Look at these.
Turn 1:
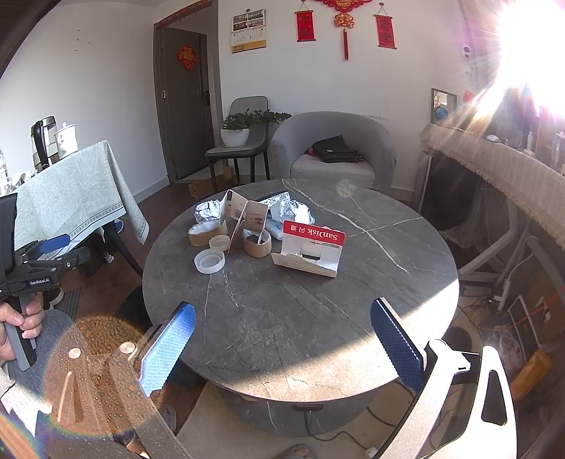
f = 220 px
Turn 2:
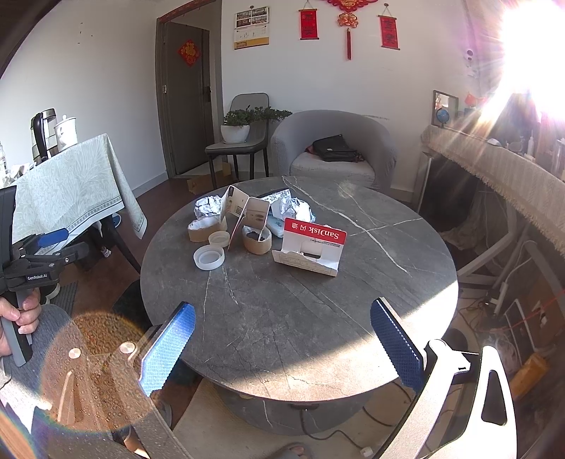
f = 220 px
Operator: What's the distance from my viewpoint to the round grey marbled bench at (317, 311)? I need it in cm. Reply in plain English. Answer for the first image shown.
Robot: The round grey marbled bench at (317, 311) appears at a camera distance of 20.6 cm.
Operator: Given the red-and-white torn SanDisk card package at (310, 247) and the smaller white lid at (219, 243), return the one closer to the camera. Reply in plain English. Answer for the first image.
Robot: Between the red-and-white torn SanDisk card package at (310, 247) and the smaller white lid at (219, 243), the one that comes first in depth is the red-and-white torn SanDisk card package.
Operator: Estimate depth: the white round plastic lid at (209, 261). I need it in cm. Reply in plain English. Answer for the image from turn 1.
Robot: The white round plastic lid at (209, 261) appears at a camera distance of 27.4 cm.
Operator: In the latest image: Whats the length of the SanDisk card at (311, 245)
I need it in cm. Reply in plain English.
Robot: Tip to tip, the SanDisk card at (311, 245) measures about 7.5 cm.
